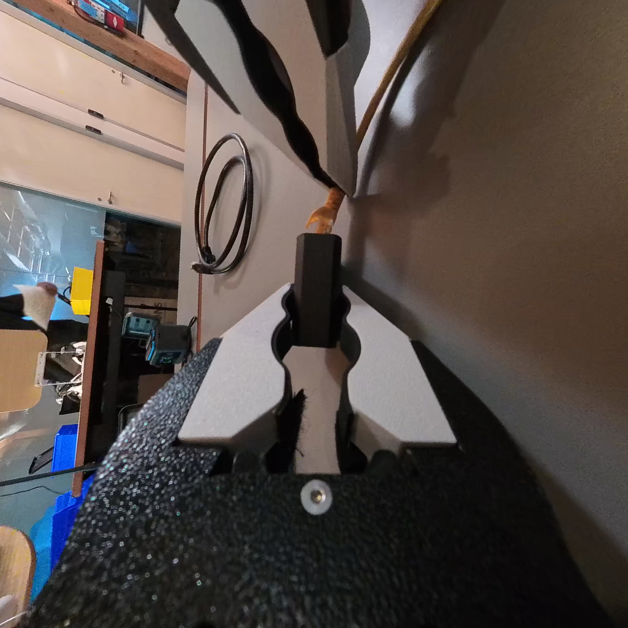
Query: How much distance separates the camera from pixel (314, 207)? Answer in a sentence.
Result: It's roughly 0.2 m from the lens.
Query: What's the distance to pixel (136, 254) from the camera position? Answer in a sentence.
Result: I'd say 3.5 m.
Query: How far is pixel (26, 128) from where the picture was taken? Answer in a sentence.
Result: The camera is 3.0 m from pixel (26, 128).
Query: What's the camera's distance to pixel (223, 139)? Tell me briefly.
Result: Close to 0.3 m.
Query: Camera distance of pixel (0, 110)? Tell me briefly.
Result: About 2.9 m from the camera.
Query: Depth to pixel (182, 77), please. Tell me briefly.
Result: Roughly 2.8 m.
